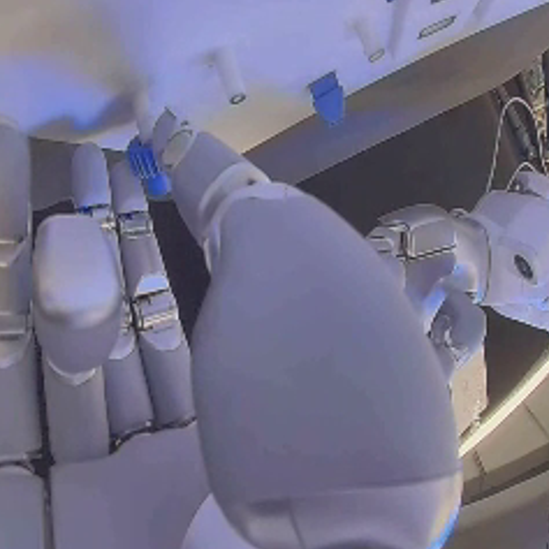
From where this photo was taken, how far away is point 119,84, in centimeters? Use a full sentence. The estimated depth of point 119,84 from the camera is 10.5 cm.
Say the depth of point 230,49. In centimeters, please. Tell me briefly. By my estimate, point 230,49 is 11.8 cm from the camera.
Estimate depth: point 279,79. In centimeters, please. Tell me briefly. In camera coordinates, point 279,79 has a depth of 16.9 cm.
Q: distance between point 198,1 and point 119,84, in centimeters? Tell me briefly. Between point 198,1 and point 119,84, the distance is 4.5 cm.
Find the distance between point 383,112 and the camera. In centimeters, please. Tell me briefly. The camera is separated from point 383,112 by 36.4 cm.
